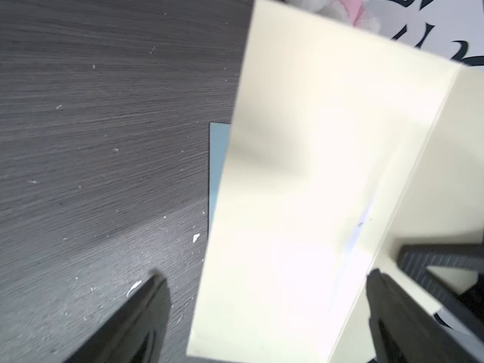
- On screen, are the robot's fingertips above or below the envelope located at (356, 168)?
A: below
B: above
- A
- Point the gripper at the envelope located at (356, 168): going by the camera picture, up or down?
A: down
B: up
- B
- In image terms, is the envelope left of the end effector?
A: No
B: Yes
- A
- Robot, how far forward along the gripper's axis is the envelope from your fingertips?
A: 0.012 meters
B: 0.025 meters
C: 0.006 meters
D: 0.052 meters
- D
